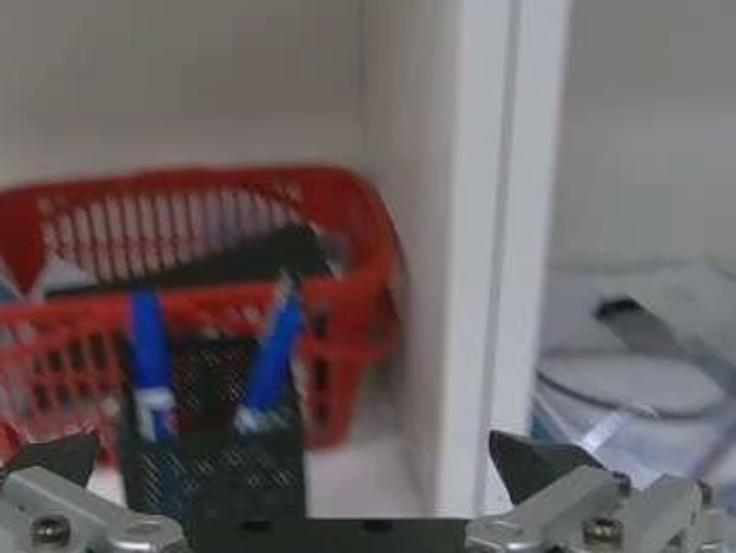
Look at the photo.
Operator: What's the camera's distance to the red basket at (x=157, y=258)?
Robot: 21.5 in
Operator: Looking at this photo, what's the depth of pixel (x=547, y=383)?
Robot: 17.5 in
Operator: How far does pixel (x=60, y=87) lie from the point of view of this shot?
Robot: 19.7 in
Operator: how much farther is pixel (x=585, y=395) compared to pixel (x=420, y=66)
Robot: 2.7 in
